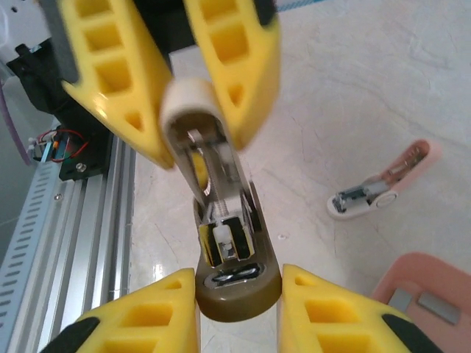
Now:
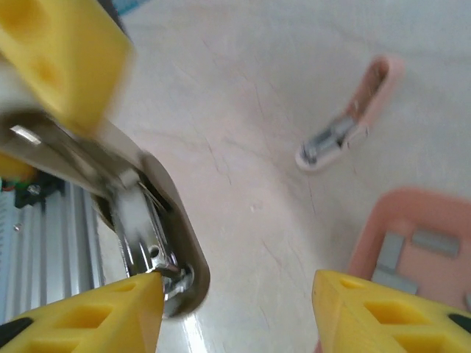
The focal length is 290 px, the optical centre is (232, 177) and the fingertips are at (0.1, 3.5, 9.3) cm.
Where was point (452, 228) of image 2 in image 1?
[455, 300]
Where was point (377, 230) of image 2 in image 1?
[389, 285]
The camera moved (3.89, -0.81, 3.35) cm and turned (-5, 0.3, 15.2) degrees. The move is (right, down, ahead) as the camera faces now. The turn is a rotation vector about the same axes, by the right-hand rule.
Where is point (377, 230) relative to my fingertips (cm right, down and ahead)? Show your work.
Same point in image 1: (389, 285)
Lens distortion: small
With the camera's turn undone = (389, 285) rotated by (5, -0.3, -15.2) degrees = (403, 214)
Shift in x = 403 - 377 = 26 px
Pixels from centre = 403 - 232 = 171 px
Depth = (focal length · move right - pixels from centre · move ahead) / shift = (290 · 3.89 - 171 · 3.35) / 26 = (1128.1 - 572.85) / 26 = 555.25 / 26 = 21.4 cm
Right of the camera ≈ 10.9 cm
Down from the camera ≈ 4.0 cm
From the fingertips = (right, down, depth) - fingertips = (10.9, 4.0, 21.4) - (0.1, 3.5, 9.3) = (10.8, 0.5, 12.1) cm
Between the fingers? no
